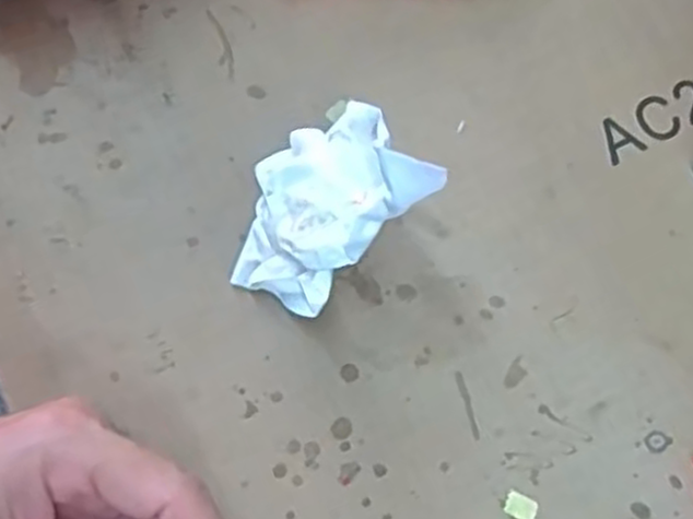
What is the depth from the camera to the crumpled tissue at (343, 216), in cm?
28.5
